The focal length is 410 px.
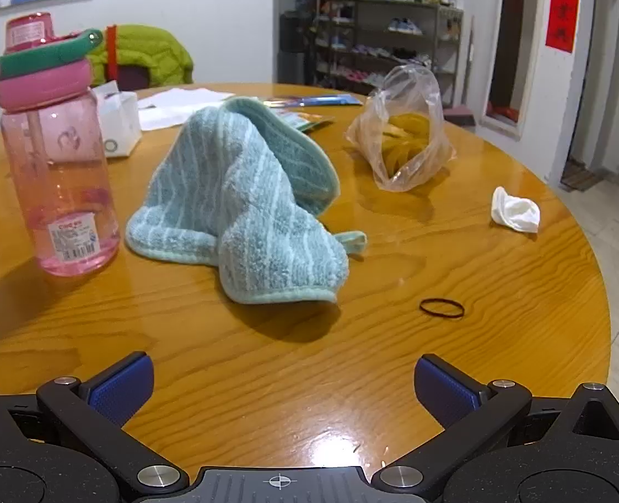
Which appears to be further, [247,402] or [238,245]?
[238,245]

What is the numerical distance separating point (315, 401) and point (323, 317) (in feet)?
0.207

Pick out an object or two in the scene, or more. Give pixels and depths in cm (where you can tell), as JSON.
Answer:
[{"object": "black hair tie", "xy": [441, 308]}, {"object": "plastic bag", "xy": [403, 135], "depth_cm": 42.5}, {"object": "crumpled light-blue striped towel", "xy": [243, 202], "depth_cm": 25.9}, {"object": "crumpled tissue", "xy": [516, 210], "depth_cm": 36.3}, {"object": "pink transparent water bottle", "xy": [58, 174]}]

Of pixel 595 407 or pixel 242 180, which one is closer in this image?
pixel 595 407

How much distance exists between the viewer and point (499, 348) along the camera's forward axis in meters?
0.235

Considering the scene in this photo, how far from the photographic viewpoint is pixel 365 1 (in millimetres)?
2992

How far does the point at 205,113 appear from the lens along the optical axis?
0.988 feet

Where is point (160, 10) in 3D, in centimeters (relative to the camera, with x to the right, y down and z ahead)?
(-60.5, -101.6, 143.0)

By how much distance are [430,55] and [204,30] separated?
1.821 metres

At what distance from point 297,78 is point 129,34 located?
2.476 meters

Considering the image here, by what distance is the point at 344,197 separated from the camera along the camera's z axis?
1.293ft

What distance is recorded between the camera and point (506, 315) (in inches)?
10.27

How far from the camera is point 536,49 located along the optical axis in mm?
2099

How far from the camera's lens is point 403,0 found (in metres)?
2.587

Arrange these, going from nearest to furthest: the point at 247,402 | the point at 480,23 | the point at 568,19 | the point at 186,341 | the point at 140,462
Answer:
the point at 140,462
the point at 247,402
the point at 186,341
the point at 568,19
the point at 480,23

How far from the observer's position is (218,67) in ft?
5.618

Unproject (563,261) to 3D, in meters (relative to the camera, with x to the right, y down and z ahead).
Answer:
(0.233, 0.007, 0.325)

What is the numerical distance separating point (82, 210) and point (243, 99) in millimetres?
145
